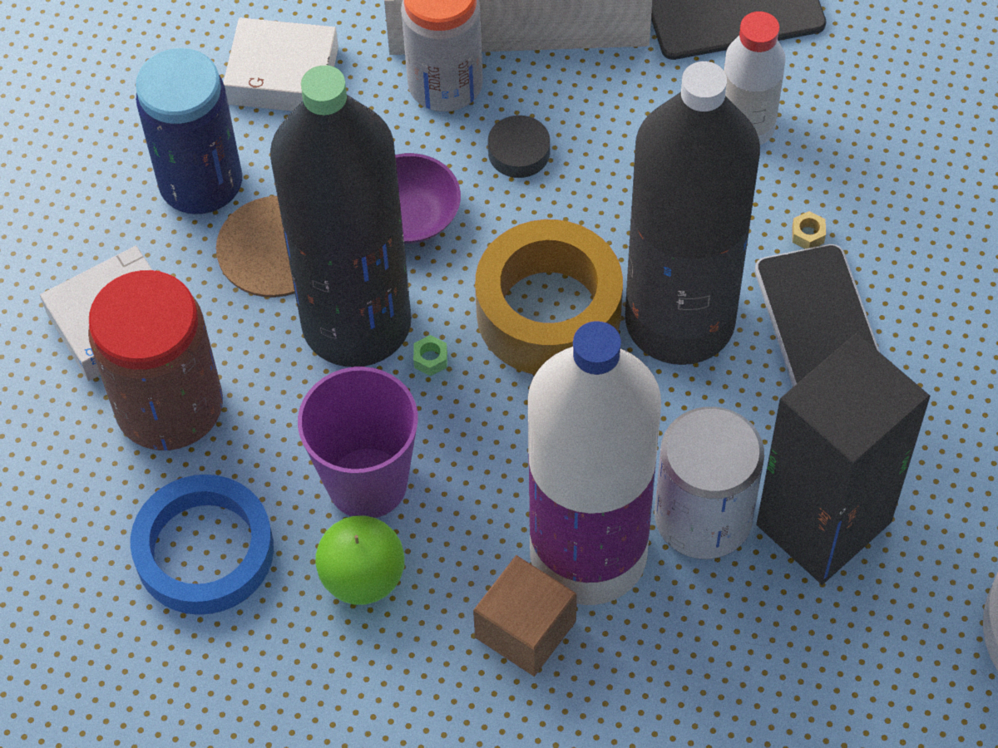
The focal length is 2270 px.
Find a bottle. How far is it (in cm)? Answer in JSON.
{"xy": [690, 220], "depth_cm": 159.7}
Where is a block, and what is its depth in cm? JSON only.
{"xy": [525, 615], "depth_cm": 161.5}
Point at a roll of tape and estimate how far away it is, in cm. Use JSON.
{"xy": [185, 499], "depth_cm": 170.7}
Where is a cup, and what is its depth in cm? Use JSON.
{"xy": [360, 437], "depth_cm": 172.6}
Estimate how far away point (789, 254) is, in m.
1.81
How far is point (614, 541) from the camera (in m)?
1.59
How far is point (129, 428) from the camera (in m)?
1.72
